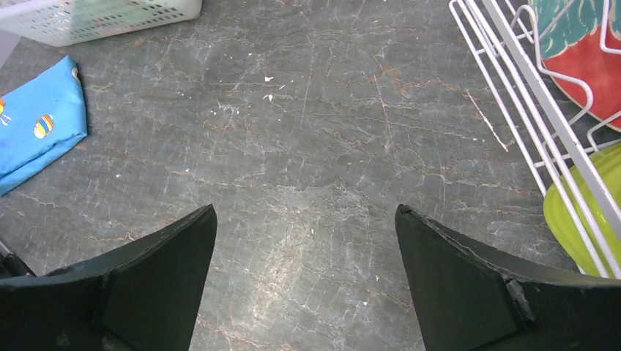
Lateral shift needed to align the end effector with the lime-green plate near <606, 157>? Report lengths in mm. Right: 195 millimetres.
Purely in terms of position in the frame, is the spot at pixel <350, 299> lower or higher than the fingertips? Lower.
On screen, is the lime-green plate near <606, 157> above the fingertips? Yes.
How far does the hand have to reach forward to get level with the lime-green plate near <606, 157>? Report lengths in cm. Around 5.7 centimetres.
